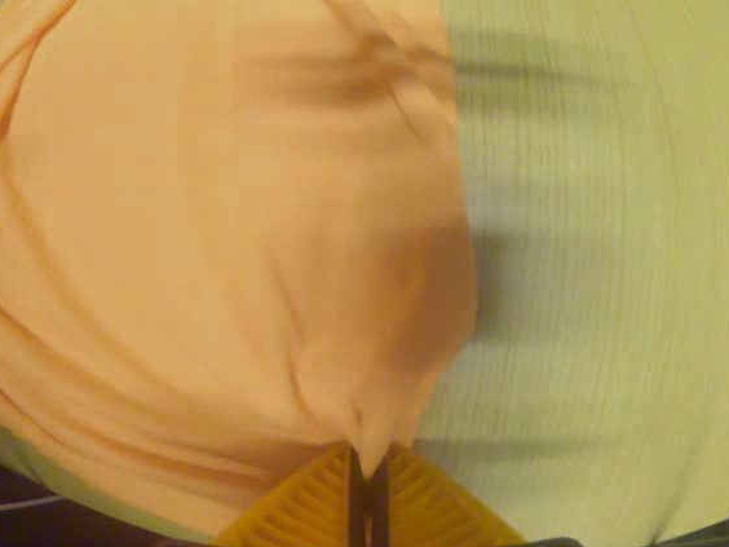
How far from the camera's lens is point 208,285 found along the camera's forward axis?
13.9 cm

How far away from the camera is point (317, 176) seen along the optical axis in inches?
5.28

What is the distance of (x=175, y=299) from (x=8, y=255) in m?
0.104

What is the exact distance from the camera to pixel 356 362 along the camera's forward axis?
13.6 centimetres

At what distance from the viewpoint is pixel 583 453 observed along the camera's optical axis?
0.459 ft

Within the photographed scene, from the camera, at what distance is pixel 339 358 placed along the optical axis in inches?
5.37

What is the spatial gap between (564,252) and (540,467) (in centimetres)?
9.9

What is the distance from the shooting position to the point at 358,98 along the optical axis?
13.2 cm

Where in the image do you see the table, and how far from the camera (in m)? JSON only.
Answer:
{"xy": [674, 220], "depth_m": 0.128}

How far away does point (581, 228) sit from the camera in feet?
0.437

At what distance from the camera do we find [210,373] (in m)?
0.141

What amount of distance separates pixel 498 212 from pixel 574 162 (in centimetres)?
3.8

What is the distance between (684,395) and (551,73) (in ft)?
0.531

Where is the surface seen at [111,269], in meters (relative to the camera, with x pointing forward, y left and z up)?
(0.141, 0.099, 0.001)

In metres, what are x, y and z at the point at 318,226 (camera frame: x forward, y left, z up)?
(0.135, 0.015, 0.017)
